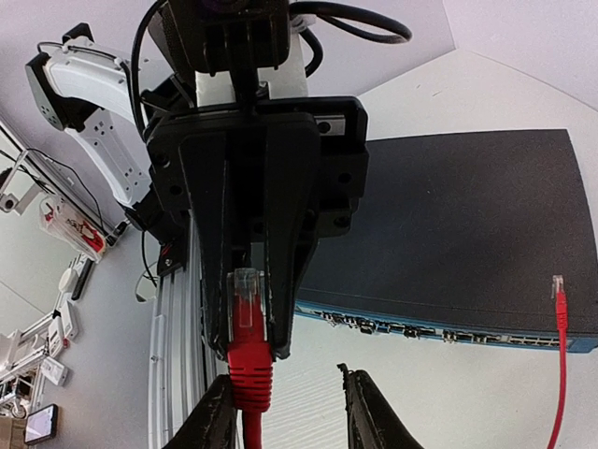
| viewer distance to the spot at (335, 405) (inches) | 12 |
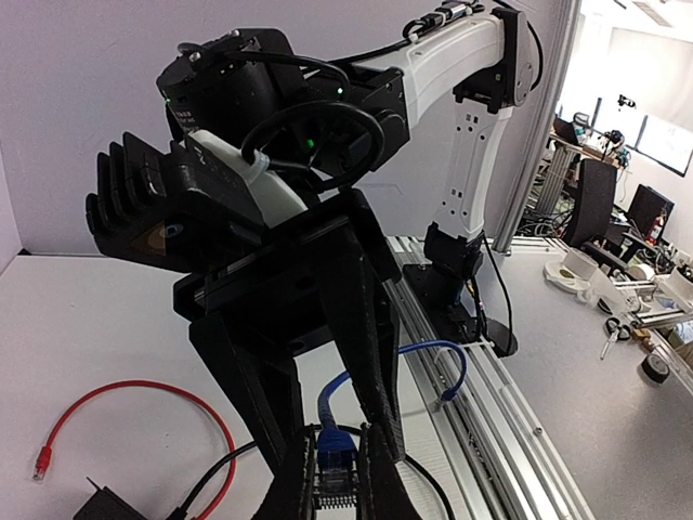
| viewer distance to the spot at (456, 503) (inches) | 13 |
